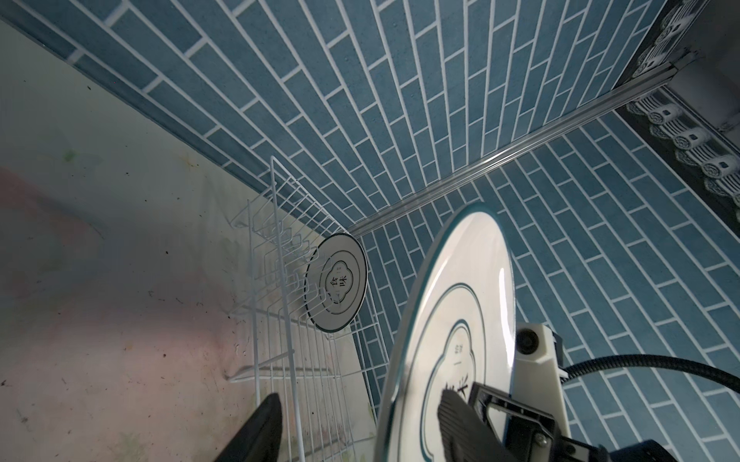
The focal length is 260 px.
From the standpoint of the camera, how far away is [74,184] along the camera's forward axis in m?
0.253

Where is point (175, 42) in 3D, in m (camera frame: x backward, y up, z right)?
(-0.324, 0.246, -0.229)

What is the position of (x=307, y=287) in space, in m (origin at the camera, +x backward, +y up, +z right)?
(-0.548, -0.069, -0.111)

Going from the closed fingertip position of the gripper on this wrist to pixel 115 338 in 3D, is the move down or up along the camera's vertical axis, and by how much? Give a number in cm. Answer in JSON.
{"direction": "down", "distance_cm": 2.1}

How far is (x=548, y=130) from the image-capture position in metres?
0.689

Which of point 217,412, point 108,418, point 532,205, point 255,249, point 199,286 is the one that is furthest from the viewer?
point 532,205

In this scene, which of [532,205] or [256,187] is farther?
[532,205]

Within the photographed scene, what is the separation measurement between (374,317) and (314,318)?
0.276 meters

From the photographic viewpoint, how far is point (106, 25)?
29.5cm

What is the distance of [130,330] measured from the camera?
0.249 meters

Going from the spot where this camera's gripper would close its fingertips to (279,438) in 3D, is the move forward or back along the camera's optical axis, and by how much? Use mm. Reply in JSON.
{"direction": "back", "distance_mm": 18}

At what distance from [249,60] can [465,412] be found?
452 mm

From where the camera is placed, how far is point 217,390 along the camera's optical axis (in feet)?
0.997

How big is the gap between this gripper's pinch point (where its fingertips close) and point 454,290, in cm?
6.6

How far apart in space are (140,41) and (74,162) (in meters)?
0.164

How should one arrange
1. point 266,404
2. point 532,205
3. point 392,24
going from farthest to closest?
point 532,205, point 392,24, point 266,404

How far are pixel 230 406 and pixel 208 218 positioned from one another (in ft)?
0.807

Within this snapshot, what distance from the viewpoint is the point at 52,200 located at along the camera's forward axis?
0.233 metres

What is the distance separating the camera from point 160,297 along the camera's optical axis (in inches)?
11.25

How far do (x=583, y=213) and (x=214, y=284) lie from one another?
806mm

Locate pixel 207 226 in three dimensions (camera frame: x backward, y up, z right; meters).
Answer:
(-0.385, 0.036, -0.226)

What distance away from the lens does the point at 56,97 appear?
0.881 feet

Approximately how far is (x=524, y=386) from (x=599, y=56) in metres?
0.692

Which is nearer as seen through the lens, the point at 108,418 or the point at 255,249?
the point at 108,418

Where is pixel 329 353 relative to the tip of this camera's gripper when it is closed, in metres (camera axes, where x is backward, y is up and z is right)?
(-0.464, -0.152, -0.065)

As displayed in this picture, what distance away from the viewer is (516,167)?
2.356ft
